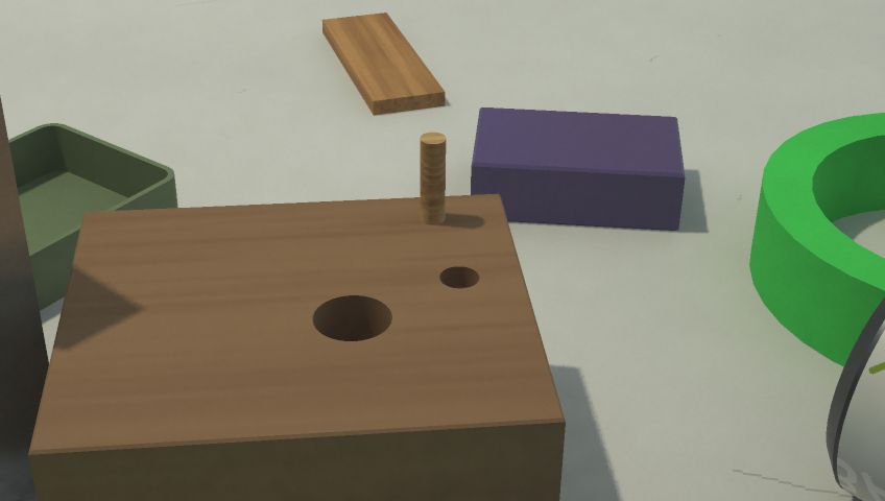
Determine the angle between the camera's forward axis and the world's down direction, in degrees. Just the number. 58
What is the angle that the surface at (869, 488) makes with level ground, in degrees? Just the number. 67
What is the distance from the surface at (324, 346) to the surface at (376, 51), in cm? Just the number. 22.3
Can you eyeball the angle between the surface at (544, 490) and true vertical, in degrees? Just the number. 0
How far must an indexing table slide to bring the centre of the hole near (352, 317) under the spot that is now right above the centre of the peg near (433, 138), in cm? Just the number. 3.9
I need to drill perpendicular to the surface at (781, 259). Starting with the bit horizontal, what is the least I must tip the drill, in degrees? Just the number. 0
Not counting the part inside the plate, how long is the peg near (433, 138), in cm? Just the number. 1.9
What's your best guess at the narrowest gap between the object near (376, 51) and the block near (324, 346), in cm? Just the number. 12.9
